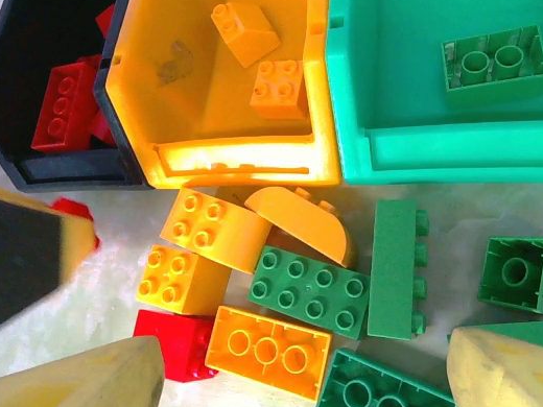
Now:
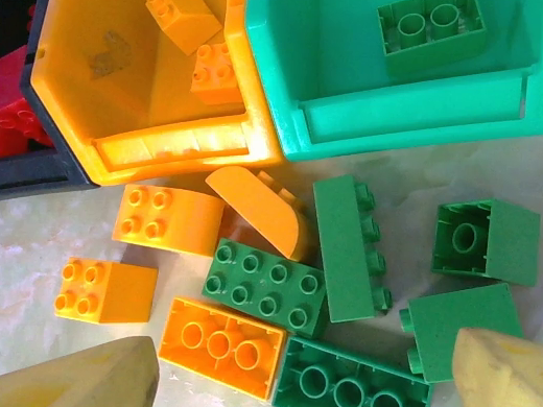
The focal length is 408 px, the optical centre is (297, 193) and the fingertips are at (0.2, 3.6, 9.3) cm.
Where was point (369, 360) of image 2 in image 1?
[412, 379]
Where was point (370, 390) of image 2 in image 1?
out of view
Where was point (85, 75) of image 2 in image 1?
[152, 82]
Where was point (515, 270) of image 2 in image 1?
out of view
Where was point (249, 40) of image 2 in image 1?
[326, 68]
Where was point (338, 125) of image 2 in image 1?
[401, 155]
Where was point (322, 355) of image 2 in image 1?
[366, 370]
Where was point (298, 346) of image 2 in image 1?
[342, 359]
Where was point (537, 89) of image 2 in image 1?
out of view
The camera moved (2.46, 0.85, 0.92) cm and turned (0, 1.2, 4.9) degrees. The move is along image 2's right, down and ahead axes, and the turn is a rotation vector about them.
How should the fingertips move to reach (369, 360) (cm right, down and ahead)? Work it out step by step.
In image 1: (412, 379)
Lens distortion: small
Without the rotation = (412, 379) rotated by (0, -1.2, -4.9) degrees = (418, 368)
Shift in x = 418 − 369 = 49 px
Pixels from centre = 418 − 297 = 121 px
Depth = (focal length × move right − pixels from centre × move ahead) ÷ shift = (408 × 2.46 − 121 × 0.92) ÷ 49 = (1003.68 − 111.32) ÷ 49 = 892.36 ÷ 49 = 18.2 cm
Right of the camera = (x − centre x) × depth ÷ focal length = (369 − 297) × 18.2 ÷ 408 = 3.2 cm
Down from the camera = (y − centre y) × depth ÷ focal length = (360 − 193) × 18.2 ÷ 408 = 7.4 cm
From the fingertips = (right, down, depth) − fingertips = (3.2, 7.4, 18.2) − (0.2, 3.6, 9.3) = (3.0, 3.8, 8.9) cm
If I closed now, would that point be between the fingertips? no
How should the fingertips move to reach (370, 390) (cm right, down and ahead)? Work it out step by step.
In image 1: out of view, so can't triangulate
Depth by eye ≈ 17.3 cm
Right of the camera = (x − centre x) × depth ÷ focal length = (370 − 297) × 17.3 ÷ 408 = 3.1 cm
Down from the camera = (y − centre y) × depth ÷ focal length = (390 − 193) × 17.3 ÷ 408 = 8.4 cm
From the fingertips = (right, down, depth) − fingertips = (3.1, 8.4, 17.3) − (0.2, 3.6, 9.3) = (2.9, 4.8, 8.0) cm
If I closed now, would that point be between the fingertips? no
